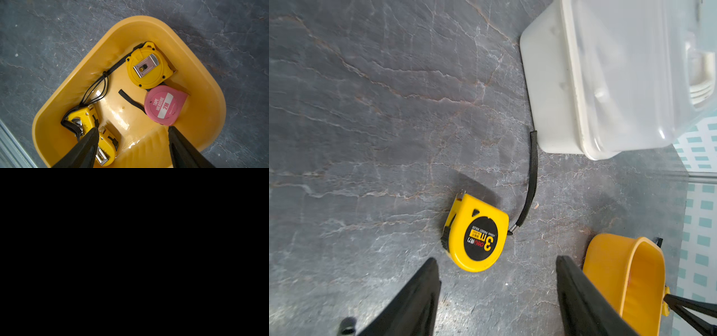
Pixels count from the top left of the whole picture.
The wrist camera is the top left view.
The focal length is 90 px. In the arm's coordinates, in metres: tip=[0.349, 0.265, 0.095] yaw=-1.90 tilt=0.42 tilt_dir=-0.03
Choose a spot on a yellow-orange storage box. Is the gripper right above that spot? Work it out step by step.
Yellow-orange storage box: at (203, 69)
Where the gripper would land: (138, 108)
Error right in the picture ≈ 0.071 m
Error up in the picture ≈ 0.062 m
Picture right, in the arm's axes = (cos(yaw), sin(yaw)) = (cos(-1.90), sin(-1.90)) = (-0.323, -0.946)
Picture up, in the arm's axes = (-sin(yaw), cos(yaw)) = (0.946, -0.323)
Move = error right * picture right + error up * picture up = 0.071 * (-0.323, -0.946) + 0.062 * (0.946, -0.323) = (0.036, -0.087) m
New position = tip + move = (0.349, 0.265) + (0.036, -0.087) = (0.385, 0.178) m
Length of the move = sqrt(0.036^2 + (-0.087)^2) = 0.094 m
Lined up (within 0.02 m)? 0.094 >= 0.02, so no
